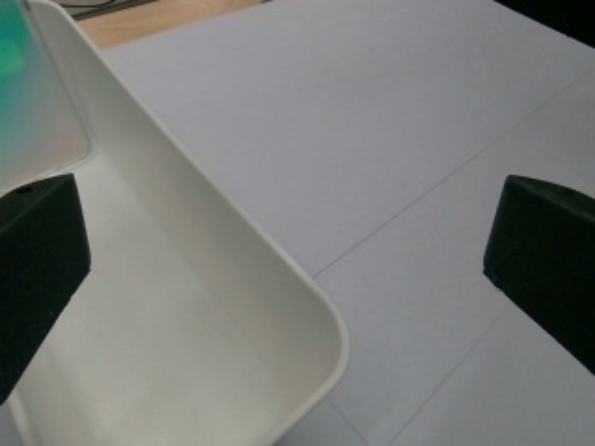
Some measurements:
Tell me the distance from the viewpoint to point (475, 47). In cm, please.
It's 48.2 cm away.
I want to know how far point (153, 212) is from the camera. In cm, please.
Close to 25.3 cm.
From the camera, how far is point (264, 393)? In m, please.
The camera is 0.208 m from point (264, 393).
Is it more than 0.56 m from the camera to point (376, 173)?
No
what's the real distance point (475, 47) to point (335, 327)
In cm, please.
Around 45.9 cm.
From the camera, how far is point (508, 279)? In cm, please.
Estimated at 8.8 cm.
